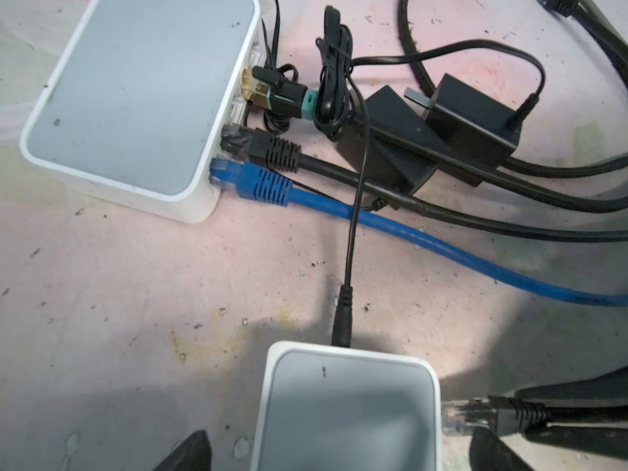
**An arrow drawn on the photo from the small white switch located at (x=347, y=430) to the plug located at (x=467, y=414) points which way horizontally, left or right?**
Right

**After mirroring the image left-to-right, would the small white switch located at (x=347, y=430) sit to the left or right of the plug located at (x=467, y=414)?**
Right

